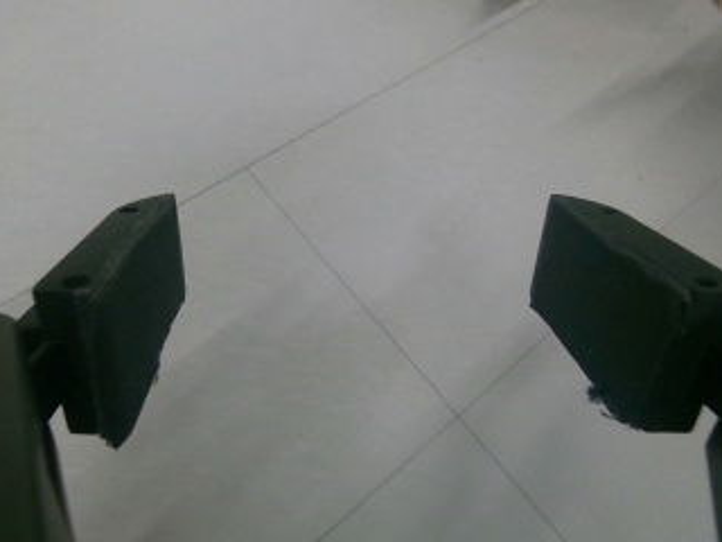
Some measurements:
Can you tell how far the surface at (37, 335) is from the camera? No need to be exact.
-> 3 inches
Calculate the distance from the surface at (707, 220) to the surface at (452, 450).
Options: 3 inches | 11 inches | 4 inches | 7 inches
-> 4 inches
What is the distance between the surface at (37, 335) and the surface at (215, 147), measured point to point? No need to be exact.
-> 4 inches
How far do you reckon the surface at (432, 396) is from the surface at (522, 93)?
Options: 4 inches | 7 inches | 10 inches
-> 4 inches
